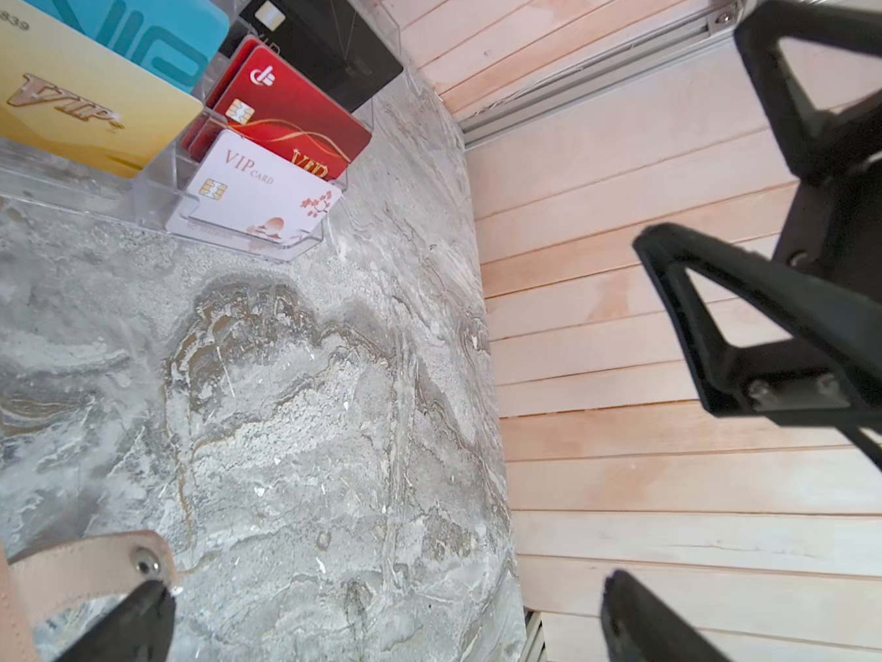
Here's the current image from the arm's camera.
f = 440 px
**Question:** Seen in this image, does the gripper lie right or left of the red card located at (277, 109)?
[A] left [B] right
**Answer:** B

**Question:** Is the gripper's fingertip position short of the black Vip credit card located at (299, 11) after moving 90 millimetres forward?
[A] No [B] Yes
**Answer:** B

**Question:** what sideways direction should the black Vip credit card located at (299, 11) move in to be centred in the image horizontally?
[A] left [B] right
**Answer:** B

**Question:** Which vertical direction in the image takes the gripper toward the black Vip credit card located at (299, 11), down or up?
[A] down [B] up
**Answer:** B

